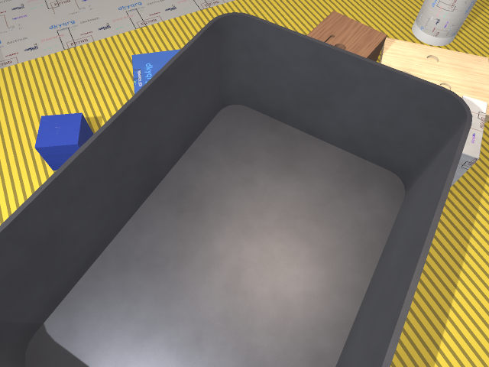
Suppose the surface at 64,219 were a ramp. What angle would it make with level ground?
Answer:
Roughly 90 deg
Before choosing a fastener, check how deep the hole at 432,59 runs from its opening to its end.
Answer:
Roughly 0.004 meters
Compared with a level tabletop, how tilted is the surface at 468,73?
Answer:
Roughly 0 deg
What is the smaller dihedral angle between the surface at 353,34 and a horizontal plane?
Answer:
Roughly 0 deg
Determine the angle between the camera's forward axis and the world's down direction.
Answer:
Roughly 31 deg
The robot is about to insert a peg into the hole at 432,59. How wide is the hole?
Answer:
Roughly 0.018 meters
